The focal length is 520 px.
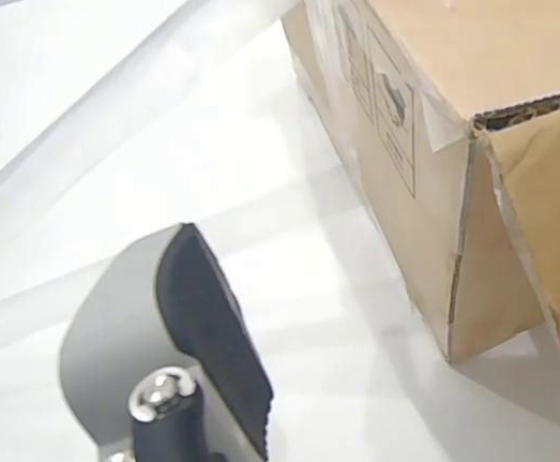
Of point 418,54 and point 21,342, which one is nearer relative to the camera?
point 418,54

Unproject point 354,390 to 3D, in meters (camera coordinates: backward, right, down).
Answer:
(-0.247, 0.034, 0.077)

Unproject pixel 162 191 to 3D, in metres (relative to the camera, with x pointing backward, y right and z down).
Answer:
(-0.341, -0.067, -0.024)

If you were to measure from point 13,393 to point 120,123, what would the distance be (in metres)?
0.157

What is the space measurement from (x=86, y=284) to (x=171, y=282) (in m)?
0.228

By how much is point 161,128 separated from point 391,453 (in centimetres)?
25.3

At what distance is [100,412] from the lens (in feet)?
0.312

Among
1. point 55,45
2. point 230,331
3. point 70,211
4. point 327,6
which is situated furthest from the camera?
point 55,45

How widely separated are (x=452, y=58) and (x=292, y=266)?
0.180 metres

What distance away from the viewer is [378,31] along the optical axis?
0.150 meters

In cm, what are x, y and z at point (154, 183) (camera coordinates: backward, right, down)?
(-34.5, -7.2, -2.8)

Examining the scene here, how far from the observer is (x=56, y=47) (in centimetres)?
44.1

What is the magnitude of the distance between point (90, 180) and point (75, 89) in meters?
0.088

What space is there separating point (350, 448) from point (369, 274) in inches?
3.54

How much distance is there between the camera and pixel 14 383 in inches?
11.51

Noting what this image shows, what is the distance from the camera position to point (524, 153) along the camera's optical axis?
10.1cm

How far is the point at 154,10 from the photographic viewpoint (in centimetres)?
44.9

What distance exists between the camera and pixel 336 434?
238 millimetres

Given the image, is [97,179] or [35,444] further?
[97,179]

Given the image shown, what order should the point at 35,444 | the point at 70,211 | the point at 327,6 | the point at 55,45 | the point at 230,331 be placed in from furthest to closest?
the point at 55,45
the point at 70,211
the point at 35,444
the point at 327,6
the point at 230,331

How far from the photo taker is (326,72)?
0.837 ft

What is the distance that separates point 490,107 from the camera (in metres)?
0.114

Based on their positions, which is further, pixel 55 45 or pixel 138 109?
pixel 55 45
